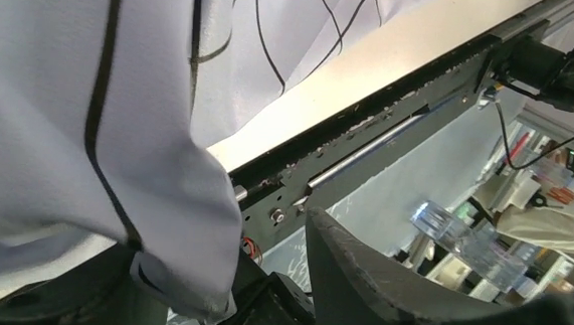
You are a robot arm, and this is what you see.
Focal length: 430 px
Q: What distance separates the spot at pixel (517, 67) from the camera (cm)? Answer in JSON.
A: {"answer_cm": 70.7}
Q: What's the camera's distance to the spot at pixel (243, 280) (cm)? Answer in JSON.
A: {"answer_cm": 34.2}
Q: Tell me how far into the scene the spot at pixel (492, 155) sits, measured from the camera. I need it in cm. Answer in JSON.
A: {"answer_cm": 111.8}
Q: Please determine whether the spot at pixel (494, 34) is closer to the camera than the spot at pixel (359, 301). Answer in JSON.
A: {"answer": false}
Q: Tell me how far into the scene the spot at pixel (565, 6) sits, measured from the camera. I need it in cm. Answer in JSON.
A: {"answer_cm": 79.9}
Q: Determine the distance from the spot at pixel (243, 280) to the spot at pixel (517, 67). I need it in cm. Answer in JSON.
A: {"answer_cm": 58.7}
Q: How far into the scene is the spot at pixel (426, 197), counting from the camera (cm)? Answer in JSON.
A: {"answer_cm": 89.4}
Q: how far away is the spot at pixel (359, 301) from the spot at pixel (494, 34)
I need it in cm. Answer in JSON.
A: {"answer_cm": 67.7}
